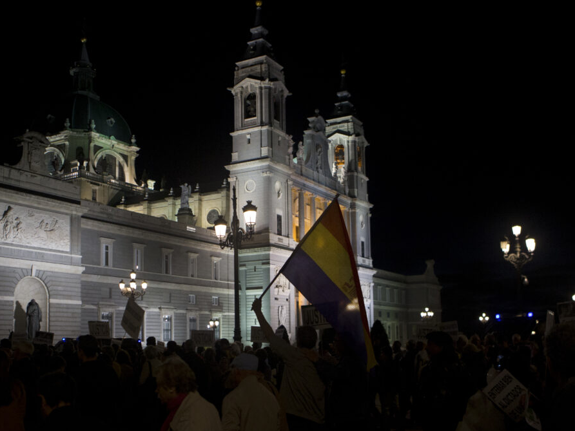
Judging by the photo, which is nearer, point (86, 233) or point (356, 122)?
point (86, 233)

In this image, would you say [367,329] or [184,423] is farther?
[367,329]

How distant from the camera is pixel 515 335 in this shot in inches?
698

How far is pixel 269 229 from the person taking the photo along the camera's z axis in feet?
171

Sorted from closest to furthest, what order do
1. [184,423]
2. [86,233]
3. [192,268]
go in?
1. [184,423]
2. [86,233]
3. [192,268]

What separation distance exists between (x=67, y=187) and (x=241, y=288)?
19919mm

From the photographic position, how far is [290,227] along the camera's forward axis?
54.9m

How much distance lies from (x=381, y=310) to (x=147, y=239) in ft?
133

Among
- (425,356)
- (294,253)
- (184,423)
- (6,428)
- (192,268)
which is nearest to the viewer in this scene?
(184,423)

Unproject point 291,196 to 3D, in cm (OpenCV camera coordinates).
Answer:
(30, -157, 5519)

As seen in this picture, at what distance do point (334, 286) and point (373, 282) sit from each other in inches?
2593

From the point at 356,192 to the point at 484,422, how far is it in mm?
62046

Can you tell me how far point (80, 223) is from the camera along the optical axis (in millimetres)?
35937

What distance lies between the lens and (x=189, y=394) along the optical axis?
509 centimetres

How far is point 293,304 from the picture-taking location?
5416cm

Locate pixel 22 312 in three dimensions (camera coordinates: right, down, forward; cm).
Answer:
(-1012, 372, 2519)

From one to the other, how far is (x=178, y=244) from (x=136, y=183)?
30.1 metres

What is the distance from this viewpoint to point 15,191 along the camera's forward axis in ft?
103

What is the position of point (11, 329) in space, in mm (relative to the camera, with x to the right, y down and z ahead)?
(-12715, 5252, 30328)

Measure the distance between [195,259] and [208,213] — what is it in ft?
46.8

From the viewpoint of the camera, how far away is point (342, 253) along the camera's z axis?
27.5 ft

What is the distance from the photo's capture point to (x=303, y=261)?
28.0 ft

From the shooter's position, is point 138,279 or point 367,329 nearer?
point 367,329
